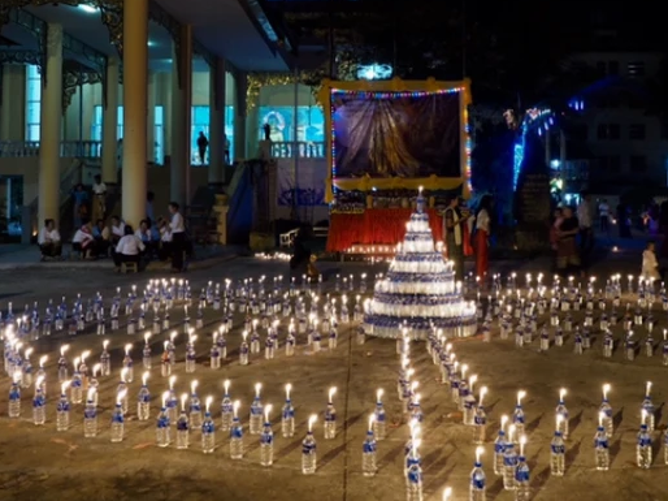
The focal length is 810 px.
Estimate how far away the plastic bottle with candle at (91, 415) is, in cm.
664.1
